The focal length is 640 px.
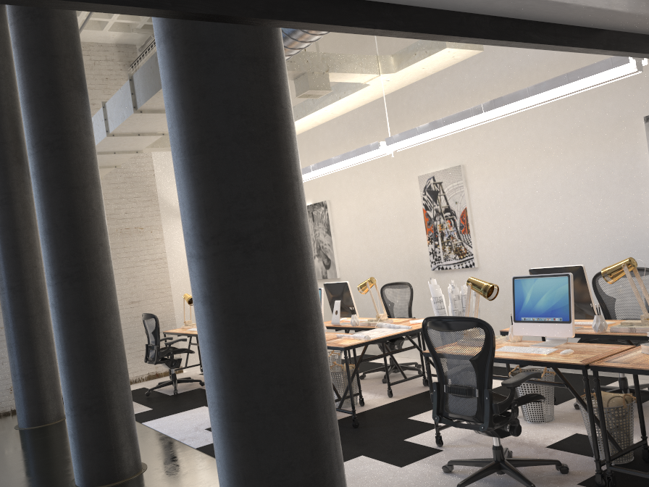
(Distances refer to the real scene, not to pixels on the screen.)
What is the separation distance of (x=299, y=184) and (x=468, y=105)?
16.6 ft

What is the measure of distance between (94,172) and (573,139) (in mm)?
4385

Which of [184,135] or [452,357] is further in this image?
[452,357]

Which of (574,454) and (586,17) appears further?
(574,454)

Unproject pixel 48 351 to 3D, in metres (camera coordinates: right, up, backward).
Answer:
(-3.35, -1.31, -7.75)

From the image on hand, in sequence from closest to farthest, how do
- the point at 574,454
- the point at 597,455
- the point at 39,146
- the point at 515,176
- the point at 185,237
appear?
the point at 185,237
the point at 597,455
the point at 574,454
the point at 39,146
the point at 515,176

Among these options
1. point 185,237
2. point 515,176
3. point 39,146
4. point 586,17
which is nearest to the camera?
point 586,17

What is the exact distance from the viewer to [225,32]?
247cm

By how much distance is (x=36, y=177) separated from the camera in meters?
5.08

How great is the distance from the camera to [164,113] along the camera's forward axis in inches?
223

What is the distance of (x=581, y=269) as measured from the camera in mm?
4679

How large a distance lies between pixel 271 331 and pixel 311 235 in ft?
25.2

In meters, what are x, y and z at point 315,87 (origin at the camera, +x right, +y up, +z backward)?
(-0.08, 1.33, -5.50)

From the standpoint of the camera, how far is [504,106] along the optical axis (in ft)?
15.9

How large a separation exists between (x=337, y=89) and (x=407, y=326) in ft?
8.29

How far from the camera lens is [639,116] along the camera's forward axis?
221 inches

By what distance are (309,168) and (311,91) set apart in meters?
1.57

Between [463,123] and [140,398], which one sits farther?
[140,398]

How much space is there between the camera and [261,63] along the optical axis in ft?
8.30

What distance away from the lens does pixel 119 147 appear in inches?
273

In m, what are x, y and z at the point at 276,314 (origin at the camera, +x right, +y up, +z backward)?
(-0.19, -0.27, -2.47)

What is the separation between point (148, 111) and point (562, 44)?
403cm

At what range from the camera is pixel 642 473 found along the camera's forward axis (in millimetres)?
3464
